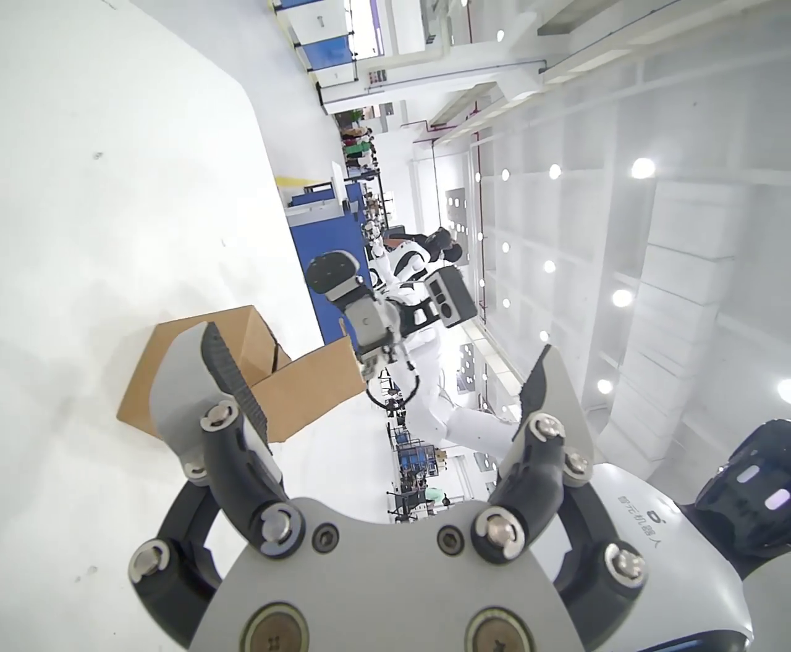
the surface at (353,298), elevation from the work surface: 14.4 cm
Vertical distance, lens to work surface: 18.4 cm
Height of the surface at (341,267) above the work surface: 14.0 cm
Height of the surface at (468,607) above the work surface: 18.8 cm
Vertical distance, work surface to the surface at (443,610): 18.4 cm
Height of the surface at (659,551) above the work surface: 46.2 cm
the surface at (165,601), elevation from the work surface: 12.9 cm
